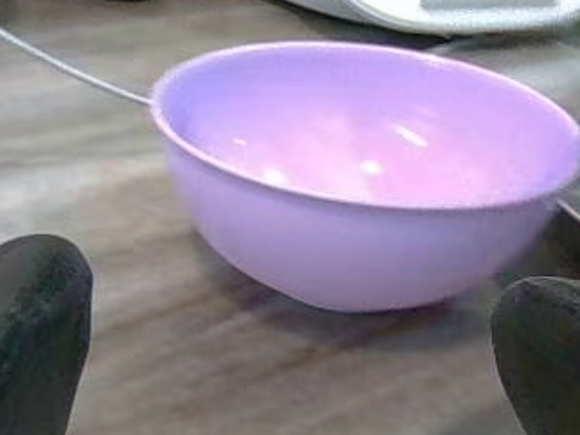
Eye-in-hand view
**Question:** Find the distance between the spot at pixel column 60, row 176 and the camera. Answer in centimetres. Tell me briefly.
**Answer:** 31.9 cm or so.

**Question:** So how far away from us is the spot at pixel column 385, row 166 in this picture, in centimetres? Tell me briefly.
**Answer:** Close to 29.6 cm.

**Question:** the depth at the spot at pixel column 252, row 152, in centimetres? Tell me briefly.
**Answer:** Approximately 27.9 cm.

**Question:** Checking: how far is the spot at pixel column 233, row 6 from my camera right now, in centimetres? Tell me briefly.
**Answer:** Maybe 61.3 cm.

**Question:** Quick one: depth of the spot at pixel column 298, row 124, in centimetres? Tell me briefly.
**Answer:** 29.4 cm.

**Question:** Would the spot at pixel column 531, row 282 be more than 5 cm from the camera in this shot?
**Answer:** Yep

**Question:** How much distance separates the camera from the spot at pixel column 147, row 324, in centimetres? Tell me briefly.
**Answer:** Estimated at 23.2 cm.

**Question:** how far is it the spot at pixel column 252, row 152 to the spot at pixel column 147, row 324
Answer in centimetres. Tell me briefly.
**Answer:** Around 8.3 cm, point to point.

